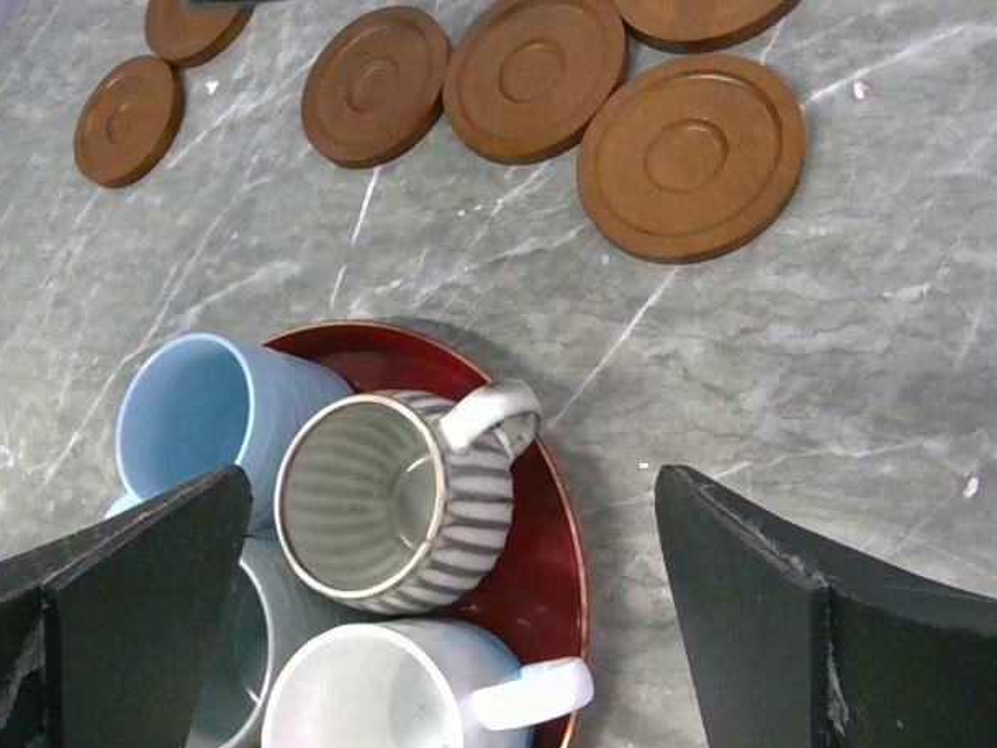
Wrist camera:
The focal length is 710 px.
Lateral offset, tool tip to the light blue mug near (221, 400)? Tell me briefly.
About 132 millimeters left.
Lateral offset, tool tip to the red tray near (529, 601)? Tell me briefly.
About 30 millimeters right.
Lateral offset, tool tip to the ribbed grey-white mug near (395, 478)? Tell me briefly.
About 36 millimeters left.
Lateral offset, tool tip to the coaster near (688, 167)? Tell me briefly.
About 109 millimeters right.
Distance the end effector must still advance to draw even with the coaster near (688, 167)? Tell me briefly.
About 229 millimeters, forward only.
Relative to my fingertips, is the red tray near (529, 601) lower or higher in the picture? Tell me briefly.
The red tray near (529, 601) is lower in the picture.
